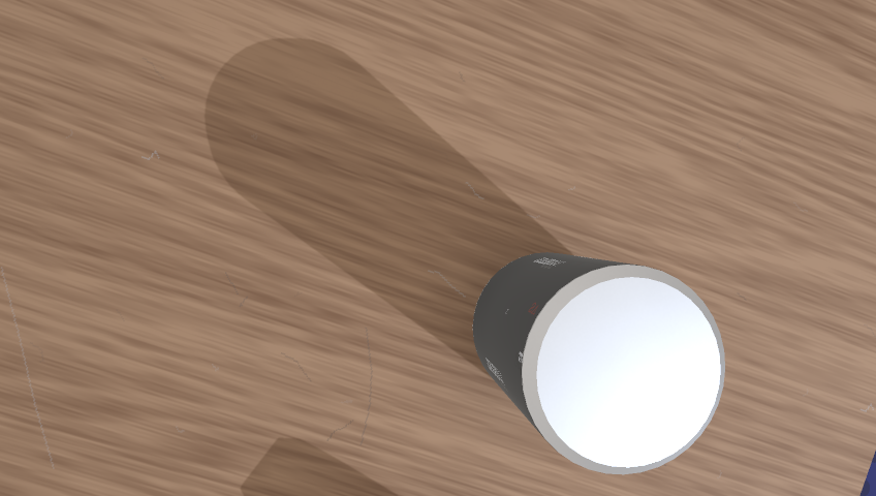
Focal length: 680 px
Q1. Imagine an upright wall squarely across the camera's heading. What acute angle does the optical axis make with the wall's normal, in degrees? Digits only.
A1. 83

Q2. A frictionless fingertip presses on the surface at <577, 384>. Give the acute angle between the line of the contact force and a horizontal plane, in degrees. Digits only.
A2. 90

